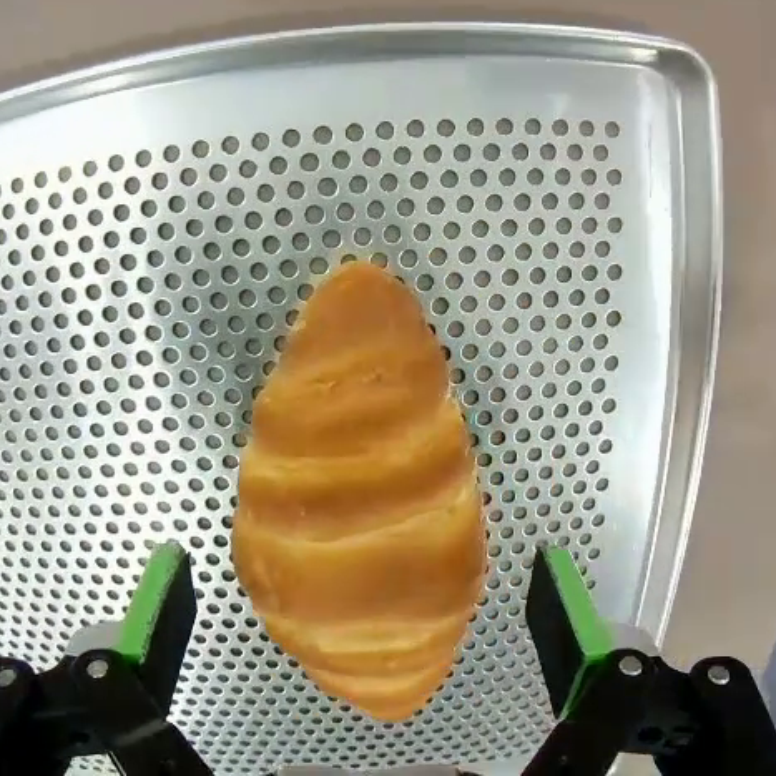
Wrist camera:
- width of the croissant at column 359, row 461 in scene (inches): 2.4
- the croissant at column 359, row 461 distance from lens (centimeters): 13.9
